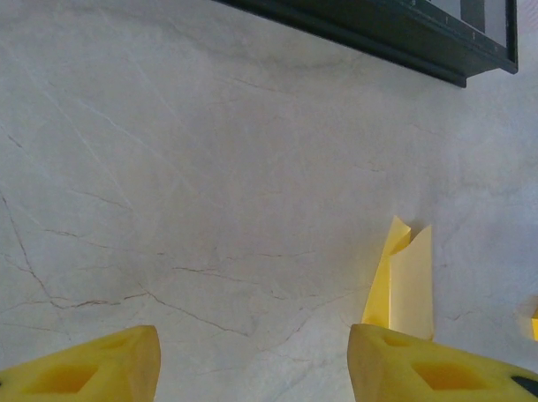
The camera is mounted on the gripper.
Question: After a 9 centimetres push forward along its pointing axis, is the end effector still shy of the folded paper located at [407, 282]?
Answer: Yes.

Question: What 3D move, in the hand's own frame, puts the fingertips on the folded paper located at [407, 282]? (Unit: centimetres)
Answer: 12.0 centimetres to the right, 9.2 centimetres down, 14.6 centimetres forward.

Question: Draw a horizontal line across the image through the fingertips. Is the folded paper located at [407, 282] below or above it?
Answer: Above.

